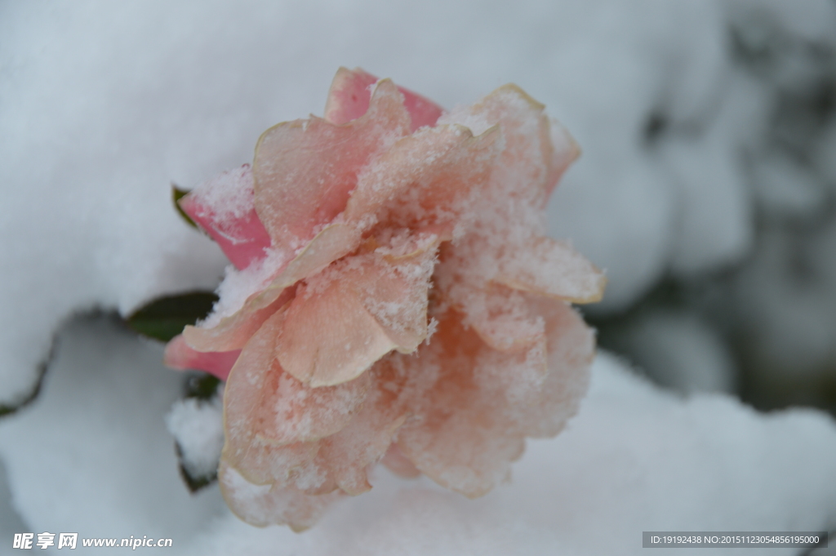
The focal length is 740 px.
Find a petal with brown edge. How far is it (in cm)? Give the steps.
Pixel: (275, 291)
Edge pixels: (197, 349), (353, 228)
Span in pixels = √((353 - 197)² + (349 - 228)²) = 197 px
True span ≈ 3.6 cm
Depth = focal length · true span / span in pixels = 740 · 3.6 / 197 = 13.5 cm
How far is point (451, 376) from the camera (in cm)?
16.5
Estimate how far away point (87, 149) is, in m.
0.176
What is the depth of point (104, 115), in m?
0.177
